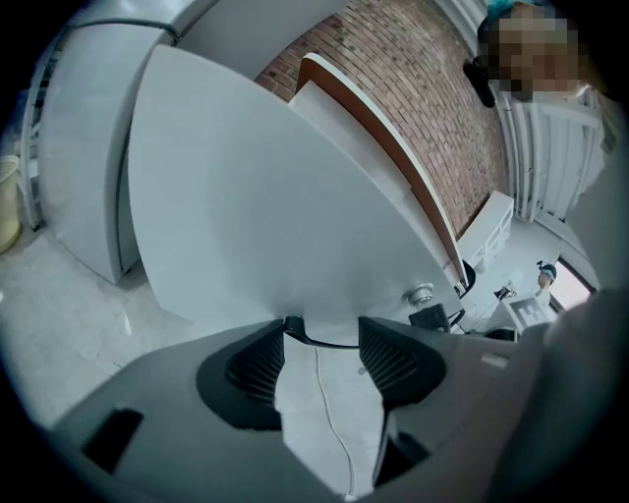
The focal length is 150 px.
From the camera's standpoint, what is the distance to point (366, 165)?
10.84 inches

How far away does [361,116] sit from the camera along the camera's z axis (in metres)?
0.20

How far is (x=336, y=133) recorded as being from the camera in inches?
9.10

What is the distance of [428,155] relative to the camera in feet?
2.64

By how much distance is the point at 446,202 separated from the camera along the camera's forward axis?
1.06m

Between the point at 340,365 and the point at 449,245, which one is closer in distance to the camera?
the point at 449,245

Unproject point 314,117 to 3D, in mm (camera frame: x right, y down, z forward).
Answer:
(-10, -230, 210)

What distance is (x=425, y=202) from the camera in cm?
33.5

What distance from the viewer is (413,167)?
240 mm

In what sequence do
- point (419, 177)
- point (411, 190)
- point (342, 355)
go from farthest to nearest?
point (342, 355) > point (411, 190) > point (419, 177)

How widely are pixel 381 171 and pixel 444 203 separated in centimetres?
125.6

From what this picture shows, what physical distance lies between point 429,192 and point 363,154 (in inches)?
6.52

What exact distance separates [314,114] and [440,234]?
1.674 ft

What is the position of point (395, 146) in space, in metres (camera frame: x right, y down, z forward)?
(0.137, -0.186, 0.223)

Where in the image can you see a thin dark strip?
(294, 330)

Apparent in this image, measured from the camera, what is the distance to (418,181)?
271mm

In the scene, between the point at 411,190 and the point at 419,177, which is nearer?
the point at 419,177

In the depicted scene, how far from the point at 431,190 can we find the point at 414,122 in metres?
0.85
